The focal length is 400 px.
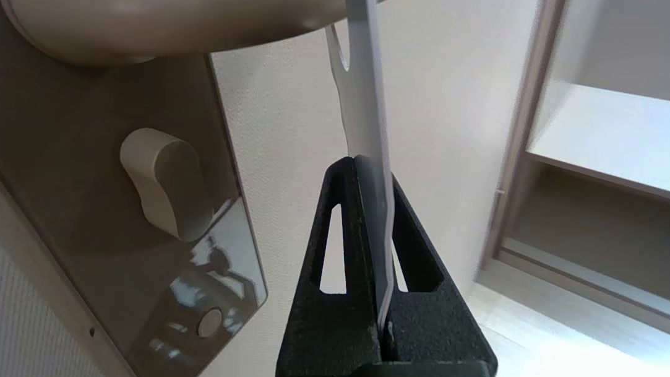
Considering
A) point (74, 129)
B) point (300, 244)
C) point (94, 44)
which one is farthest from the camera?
point (300, 244)

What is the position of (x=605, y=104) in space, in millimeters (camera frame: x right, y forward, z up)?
(737, 1118, 230)

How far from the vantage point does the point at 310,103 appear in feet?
0.794

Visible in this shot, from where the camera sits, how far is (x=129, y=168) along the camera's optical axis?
0.119 metres

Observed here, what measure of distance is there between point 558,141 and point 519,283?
0.434 metres

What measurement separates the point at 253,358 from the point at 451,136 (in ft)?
1.245

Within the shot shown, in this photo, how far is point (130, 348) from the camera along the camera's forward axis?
148 millimetres

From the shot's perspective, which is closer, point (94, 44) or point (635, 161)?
point (94, 44)

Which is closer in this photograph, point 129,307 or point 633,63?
point 129,307

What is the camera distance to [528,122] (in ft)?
3.113

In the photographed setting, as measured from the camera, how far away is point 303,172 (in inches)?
10.04

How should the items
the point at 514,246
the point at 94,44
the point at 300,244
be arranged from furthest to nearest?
1. the point at 514,246
2. the point at 300,244
3. the point at 94,44

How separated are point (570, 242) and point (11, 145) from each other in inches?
54.69

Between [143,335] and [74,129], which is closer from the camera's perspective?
[74,129]

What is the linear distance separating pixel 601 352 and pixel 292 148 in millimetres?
1142

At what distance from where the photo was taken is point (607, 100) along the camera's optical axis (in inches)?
44.44

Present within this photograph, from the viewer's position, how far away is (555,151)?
1015mm

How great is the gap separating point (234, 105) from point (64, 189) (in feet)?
0.312

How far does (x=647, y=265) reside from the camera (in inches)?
45.03

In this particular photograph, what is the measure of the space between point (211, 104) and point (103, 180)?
4.6cm

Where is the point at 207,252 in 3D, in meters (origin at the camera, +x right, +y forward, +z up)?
(-0.054, 0.167, -0.027)

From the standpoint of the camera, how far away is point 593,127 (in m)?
1.059

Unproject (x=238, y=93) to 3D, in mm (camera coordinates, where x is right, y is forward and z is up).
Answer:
(-47, 192, 46)
